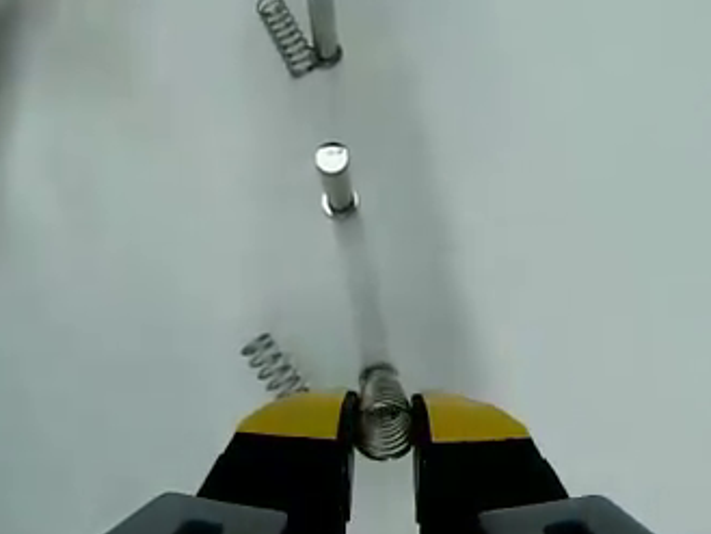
The range from the camera to point (405, 94) is 217 millimeters.
The range from the camera to point (11, 126) is 219 millimeters.
The range from the camera to point (16, 318) is 203 millimeters.
The range from the camera to point (575, 336) is 199 millimeters.
The range from the camera to point (537, 42) is 221 millimeters.
